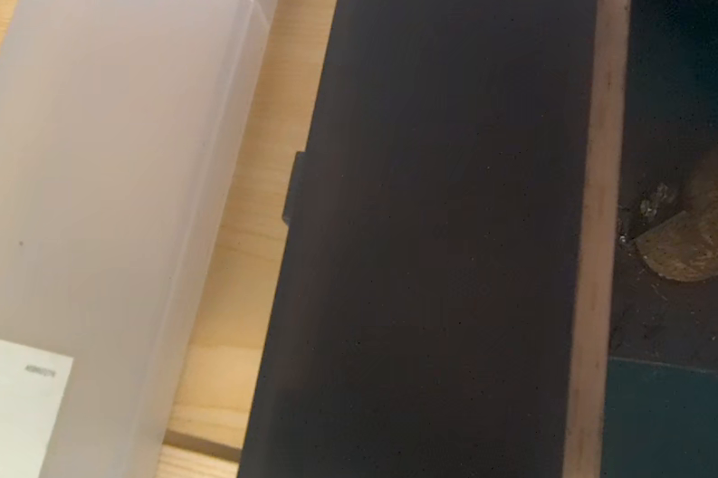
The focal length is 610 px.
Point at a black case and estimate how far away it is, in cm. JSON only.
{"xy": [359, 437], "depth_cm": 14.7}
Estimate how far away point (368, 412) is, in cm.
14.8
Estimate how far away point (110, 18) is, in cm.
18.3
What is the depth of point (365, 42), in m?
0.179
